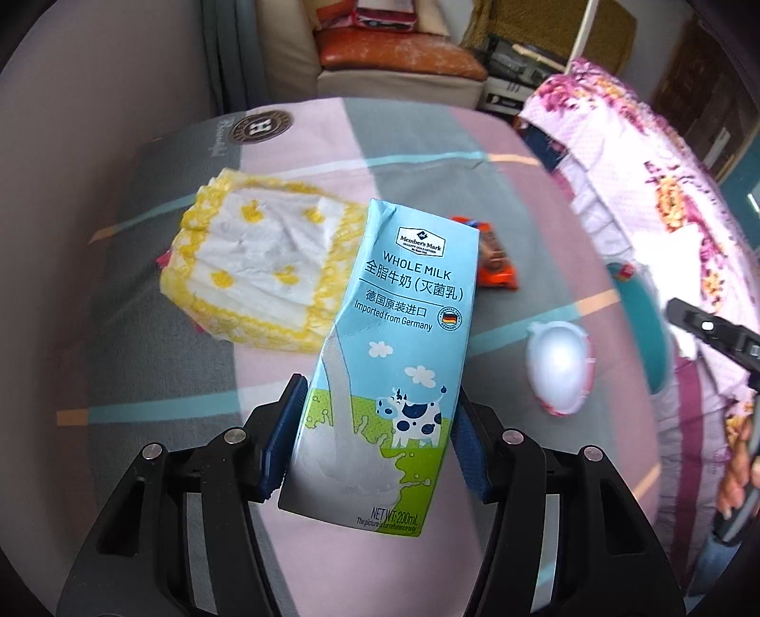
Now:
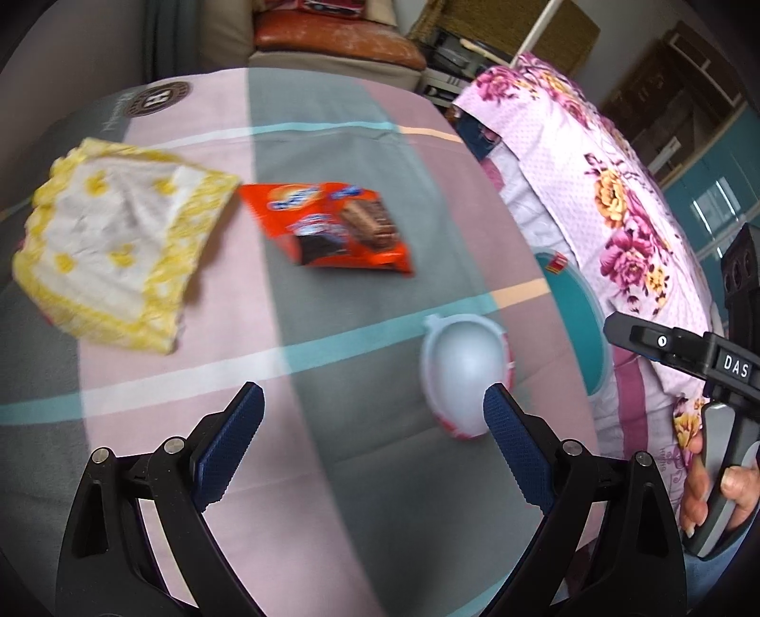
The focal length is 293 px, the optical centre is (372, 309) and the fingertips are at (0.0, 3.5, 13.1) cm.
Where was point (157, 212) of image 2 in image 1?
[313, 239]
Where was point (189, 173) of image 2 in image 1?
[331, 204]
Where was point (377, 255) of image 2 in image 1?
[494, 275]
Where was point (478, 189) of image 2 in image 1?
[559, 210]
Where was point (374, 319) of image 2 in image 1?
[491, 326]
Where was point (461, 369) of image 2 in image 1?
[556, 365]
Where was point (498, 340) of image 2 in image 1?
[580, 342]
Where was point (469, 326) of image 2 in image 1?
[561, 330]
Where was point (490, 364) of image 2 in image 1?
[577, 361]
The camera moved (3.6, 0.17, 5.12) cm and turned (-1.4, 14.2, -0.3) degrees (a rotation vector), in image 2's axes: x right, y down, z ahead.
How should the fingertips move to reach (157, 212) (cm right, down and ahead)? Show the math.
Match in image 1: (313, 239)
Lens distortion: too large to triangulate
Estimated depth ~ 12.7 cm
Right of the camera ~ -12.3 cm
Down from the camera ~ -5.5 cm
From the fingertips = (right, down, depth) - fingertips = (-12.3, -5.5, 12.7) - (0.0, 3.5, 13.1) = (-12.3, -9.0, -0.4) cm
Between the fingers? no
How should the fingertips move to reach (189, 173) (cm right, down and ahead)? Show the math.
Match in image 1: (331, 204)
Lens distortion: too large to triangulate
Estimated depth ~ 14.8 cm
Right of the camera ~ -11.9 cm
Down from the camera ~ -8.8 cm
From the fingertips = (right, down, depth) - fingertips = (-11.9, -8.8, 14.8) - (0.0, 3.5, 13.1) = (-11.9, -12.3, 1.7) cm
Between the fingers? no
